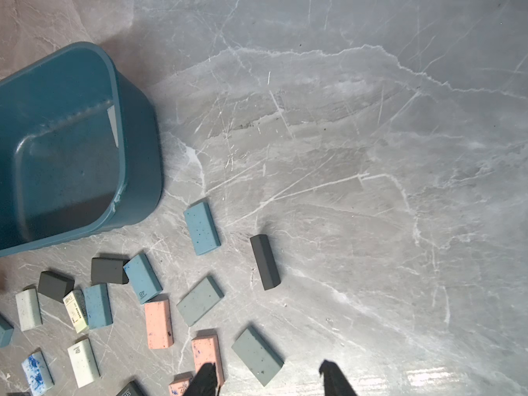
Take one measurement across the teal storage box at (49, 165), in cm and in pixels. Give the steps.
Real size ≈ 17.0 cm
Opposite edges: (25, 68), (68, 240)
Size in the image = √((68 - 25)² + (240 - 68)²) = 177 px
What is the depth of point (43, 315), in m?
0.328
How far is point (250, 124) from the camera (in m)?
0.259
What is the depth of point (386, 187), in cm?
22.1
